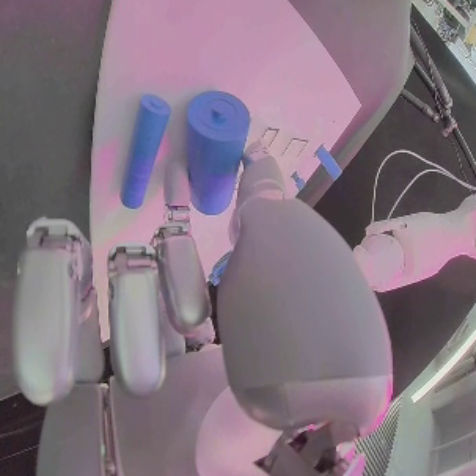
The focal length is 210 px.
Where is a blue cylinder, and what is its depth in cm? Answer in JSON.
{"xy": [154, 113], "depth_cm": 8.1}
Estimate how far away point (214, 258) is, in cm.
34.6
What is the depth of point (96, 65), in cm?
6.7
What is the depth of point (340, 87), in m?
0.202
